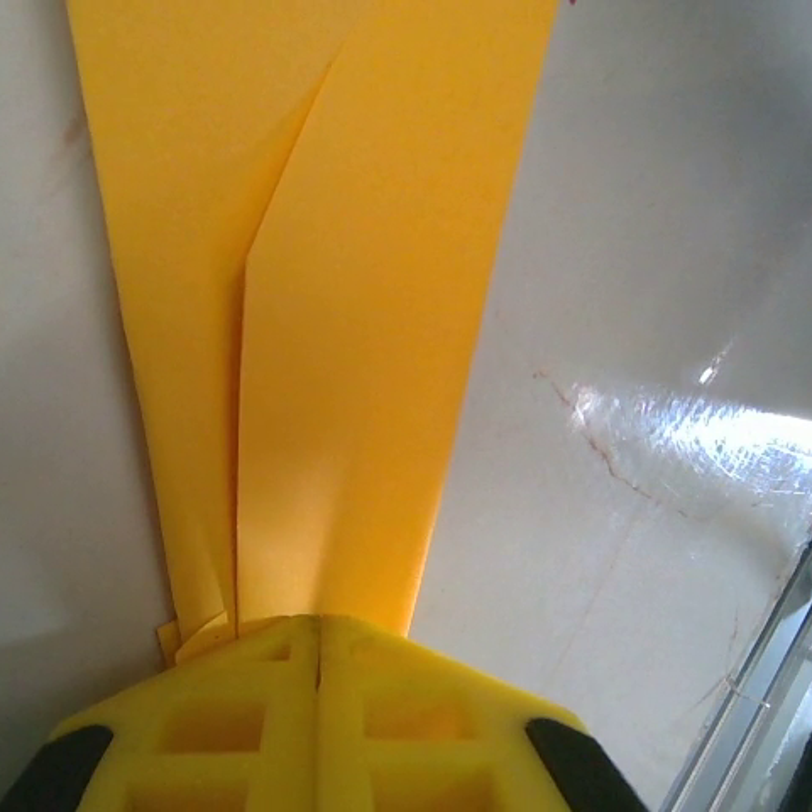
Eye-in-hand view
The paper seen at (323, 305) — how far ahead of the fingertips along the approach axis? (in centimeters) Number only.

0.9

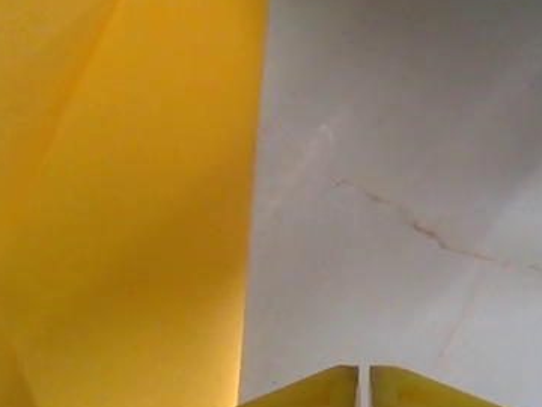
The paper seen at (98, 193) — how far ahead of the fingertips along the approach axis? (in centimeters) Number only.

2.3

